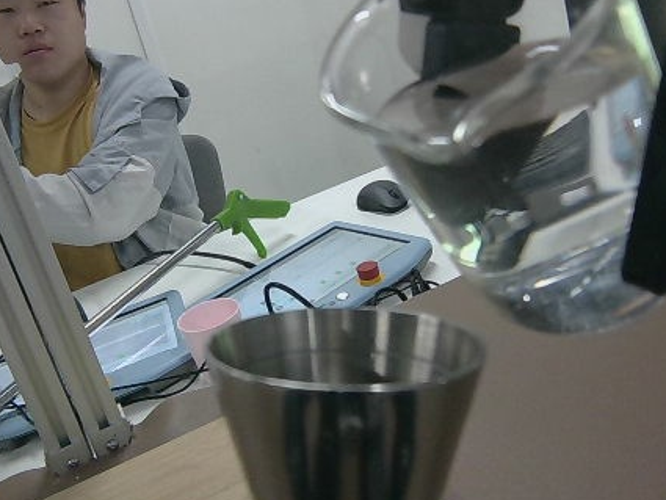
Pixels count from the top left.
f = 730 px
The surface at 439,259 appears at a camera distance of 1020 millimeters.
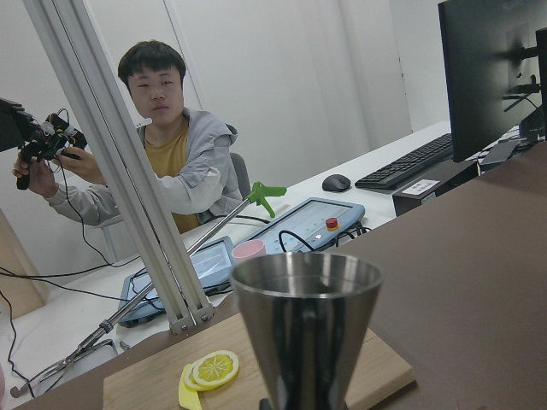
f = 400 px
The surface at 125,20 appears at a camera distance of 2182 millimeters.
